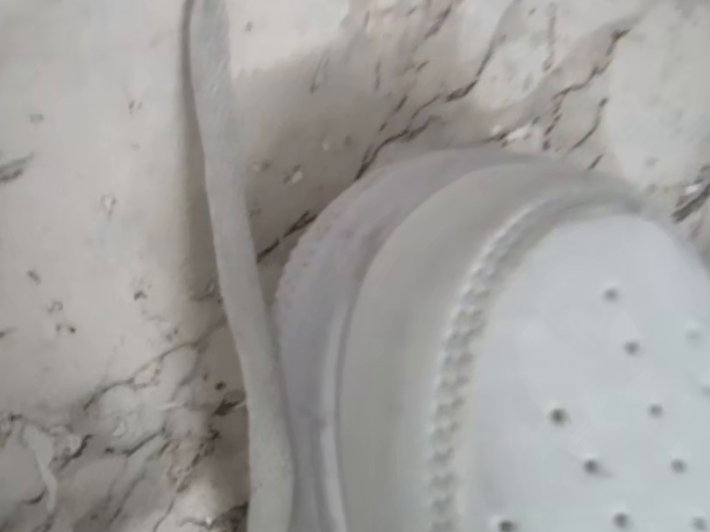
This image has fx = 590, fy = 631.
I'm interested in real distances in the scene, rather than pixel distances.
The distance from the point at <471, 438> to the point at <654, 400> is 2.9 centimetres.
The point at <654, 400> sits 9.9 centimetres from the camera.
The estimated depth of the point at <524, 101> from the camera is 16.1 centimetres.
